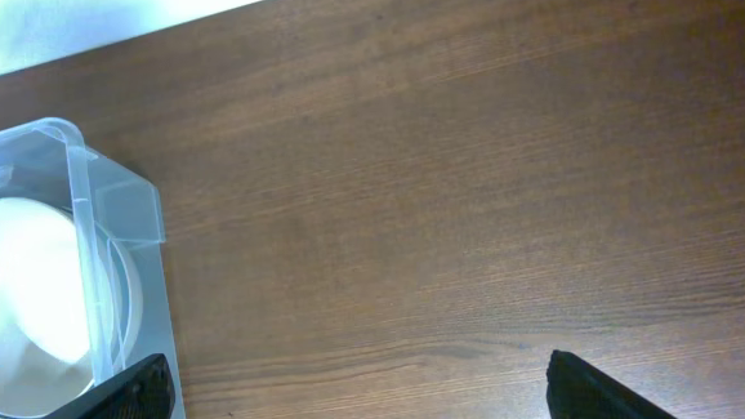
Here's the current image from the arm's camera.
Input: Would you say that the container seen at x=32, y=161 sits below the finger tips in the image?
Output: no
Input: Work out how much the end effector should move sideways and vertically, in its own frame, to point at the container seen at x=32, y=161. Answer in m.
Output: 0.29 to the left and 0.03 down
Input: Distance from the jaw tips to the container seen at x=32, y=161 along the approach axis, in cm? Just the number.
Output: 29
